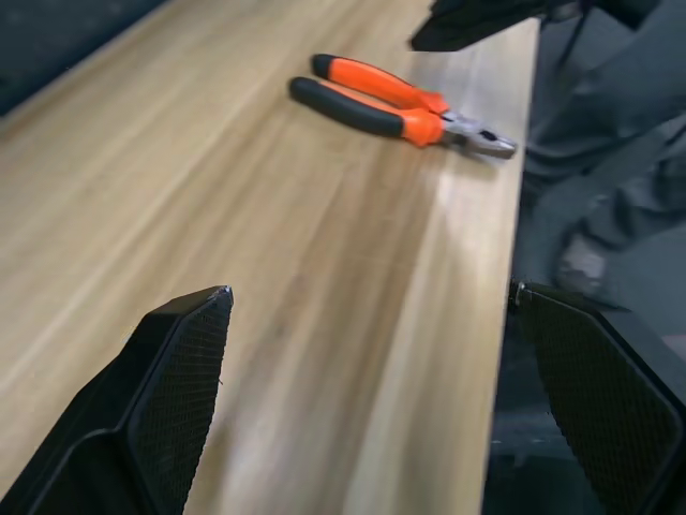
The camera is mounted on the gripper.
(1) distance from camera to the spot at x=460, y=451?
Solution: 191 millimetres
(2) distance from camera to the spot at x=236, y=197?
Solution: 245 millimetres
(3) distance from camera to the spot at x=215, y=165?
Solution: 256 millimetres
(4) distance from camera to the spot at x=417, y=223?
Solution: 259 millimetres
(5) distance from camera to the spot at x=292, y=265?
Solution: 228 millimetres
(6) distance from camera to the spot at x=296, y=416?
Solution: 186 millimetres
